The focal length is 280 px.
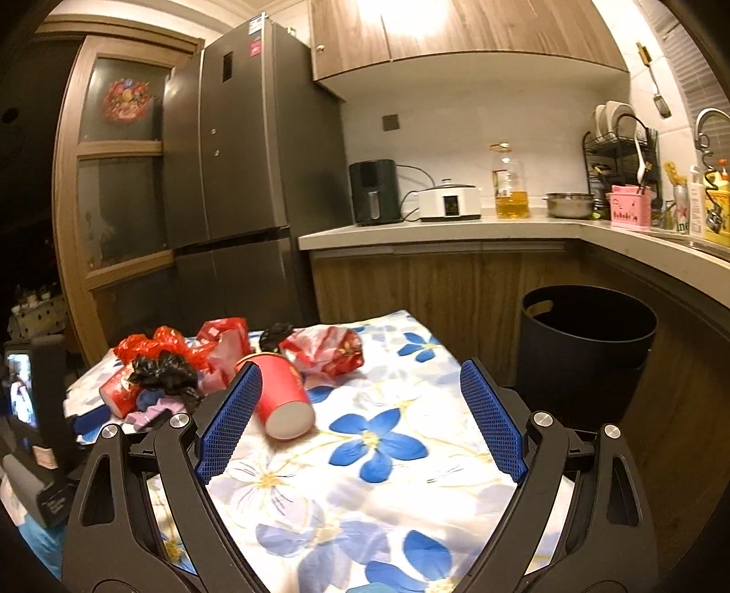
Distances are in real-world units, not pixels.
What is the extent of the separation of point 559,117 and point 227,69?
5.162ft

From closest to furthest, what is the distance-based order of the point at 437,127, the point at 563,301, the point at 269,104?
the point at 563,301, the point at 269,104, the point at 437,127

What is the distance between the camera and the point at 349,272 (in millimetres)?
990

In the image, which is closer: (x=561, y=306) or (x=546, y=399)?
(x=546, y=399)

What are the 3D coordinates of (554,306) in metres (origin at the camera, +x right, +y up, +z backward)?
(0.334, -0.028, -0.398)

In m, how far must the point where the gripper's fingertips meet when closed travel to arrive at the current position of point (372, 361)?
0.285

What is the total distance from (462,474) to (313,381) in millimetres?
220

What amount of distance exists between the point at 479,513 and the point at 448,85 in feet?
5.266

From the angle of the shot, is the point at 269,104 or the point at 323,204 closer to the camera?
the point at 269,104

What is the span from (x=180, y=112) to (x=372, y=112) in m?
0.999

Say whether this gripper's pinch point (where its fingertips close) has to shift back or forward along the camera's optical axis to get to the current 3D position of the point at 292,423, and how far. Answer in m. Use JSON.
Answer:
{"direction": "forward", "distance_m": 0.104}

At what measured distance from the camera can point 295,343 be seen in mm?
342

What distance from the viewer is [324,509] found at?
0.551 ft

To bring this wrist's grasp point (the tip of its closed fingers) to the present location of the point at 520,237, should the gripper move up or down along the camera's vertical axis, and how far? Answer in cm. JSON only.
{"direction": "up", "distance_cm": 19.8}

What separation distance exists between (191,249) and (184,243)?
0.195 feet

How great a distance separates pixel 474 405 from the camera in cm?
10.0

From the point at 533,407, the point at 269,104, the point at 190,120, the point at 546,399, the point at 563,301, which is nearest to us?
the point at 546,399

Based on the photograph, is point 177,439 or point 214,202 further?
point 214,202

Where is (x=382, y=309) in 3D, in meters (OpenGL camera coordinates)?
(0.073, -0.070, -0.986)

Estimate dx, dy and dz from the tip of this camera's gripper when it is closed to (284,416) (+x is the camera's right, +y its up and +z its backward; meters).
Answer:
(-0.071, -0.078, -0.097)

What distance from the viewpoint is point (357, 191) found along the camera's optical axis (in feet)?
3.910

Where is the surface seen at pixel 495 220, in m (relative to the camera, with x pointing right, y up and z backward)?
(0.458, 0.238, -0.850)

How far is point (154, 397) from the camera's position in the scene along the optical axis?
235 millimetres

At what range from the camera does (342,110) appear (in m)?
1.331

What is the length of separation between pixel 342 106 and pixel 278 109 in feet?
2.133

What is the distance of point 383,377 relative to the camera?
360 millimetres

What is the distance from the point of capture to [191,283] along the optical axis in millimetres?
1133
